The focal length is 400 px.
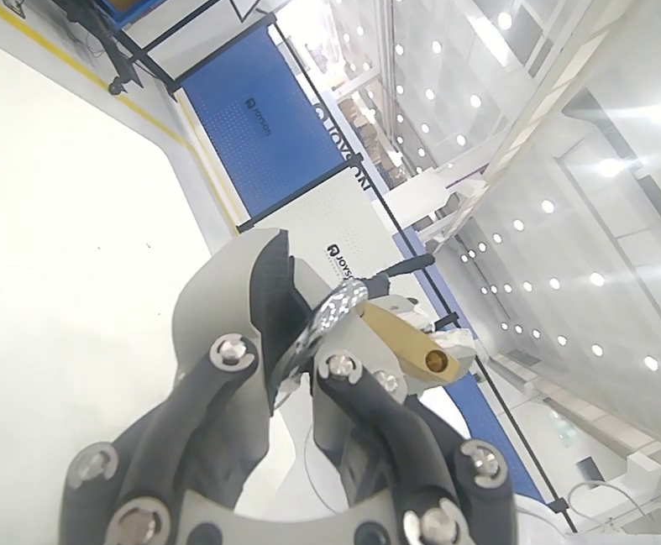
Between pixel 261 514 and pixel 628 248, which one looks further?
pixel 628 248

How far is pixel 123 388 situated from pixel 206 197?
2957 millimetres

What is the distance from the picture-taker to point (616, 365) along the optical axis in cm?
711.1

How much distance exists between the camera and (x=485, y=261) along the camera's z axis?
8496 millimetres

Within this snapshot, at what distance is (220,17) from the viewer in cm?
318.1

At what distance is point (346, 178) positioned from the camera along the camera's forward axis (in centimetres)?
327.0

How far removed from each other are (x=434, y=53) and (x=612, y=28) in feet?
7.945

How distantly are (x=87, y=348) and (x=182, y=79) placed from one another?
3.887m

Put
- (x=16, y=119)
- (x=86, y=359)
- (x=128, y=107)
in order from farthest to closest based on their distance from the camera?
(x=128, y=107) > (x=16, y=119) > (x=86, y=359)

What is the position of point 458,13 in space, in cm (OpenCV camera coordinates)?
(177.6, -358.9, 554.0)

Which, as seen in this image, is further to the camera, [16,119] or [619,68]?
[619,68]

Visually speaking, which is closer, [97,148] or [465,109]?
[97,148]

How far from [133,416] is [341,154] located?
3.157 metres

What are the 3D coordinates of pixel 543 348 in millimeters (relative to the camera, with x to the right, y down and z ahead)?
(4343, 1540, 8434)

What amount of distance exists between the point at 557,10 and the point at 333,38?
326.7cm

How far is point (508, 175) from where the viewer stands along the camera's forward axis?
758.0cm

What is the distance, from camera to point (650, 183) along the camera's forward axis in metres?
5.179

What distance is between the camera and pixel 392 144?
308.17 inches

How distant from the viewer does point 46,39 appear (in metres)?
1.927

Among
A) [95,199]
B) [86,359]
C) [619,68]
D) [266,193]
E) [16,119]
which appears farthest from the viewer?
[619,68]

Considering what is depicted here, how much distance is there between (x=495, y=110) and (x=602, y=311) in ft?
12.358

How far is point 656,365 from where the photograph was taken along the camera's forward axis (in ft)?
20.779

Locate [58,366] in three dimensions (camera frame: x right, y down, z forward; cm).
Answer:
(-20.9, 7.3, 29.0)
